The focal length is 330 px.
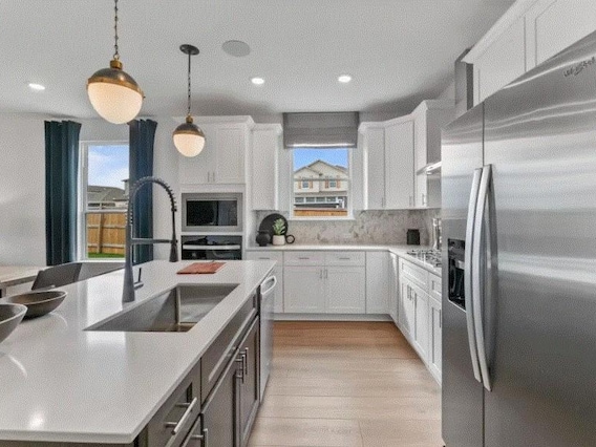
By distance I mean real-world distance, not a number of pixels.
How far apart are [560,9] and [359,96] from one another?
2601 millimetres

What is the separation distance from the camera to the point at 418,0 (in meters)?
2.20

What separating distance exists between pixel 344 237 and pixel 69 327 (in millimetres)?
3817

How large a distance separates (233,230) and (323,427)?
2546 millimetres

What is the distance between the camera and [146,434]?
69cm

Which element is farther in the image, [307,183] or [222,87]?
[307,183]

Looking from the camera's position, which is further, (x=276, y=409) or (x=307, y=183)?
(x=307, y=183)

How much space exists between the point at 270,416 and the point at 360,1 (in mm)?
2833

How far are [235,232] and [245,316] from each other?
244 centimetres

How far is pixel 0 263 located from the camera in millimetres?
4733

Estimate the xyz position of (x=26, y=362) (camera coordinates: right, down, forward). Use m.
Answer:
(-0.71, 0.36, 0.88)

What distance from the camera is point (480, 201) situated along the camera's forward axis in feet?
3.93

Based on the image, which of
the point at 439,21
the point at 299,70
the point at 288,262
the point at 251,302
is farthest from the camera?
the point at 288,262

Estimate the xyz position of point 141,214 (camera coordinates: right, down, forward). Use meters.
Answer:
(-2.11, -0.12, 4.49)

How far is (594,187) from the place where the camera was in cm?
79

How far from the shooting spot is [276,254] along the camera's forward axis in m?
4.12

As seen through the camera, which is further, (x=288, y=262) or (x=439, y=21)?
(x=288, y=262)

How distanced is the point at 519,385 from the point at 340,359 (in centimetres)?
209

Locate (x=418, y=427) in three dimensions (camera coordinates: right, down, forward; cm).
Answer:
(75, 128, 203)

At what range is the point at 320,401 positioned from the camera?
2.33 meters

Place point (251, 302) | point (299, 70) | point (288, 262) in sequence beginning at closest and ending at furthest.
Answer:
point (251, 302) < point (299, 70) < point (288, 262)

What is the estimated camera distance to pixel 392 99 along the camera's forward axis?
13.1ft

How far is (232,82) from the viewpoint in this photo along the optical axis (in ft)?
11.6
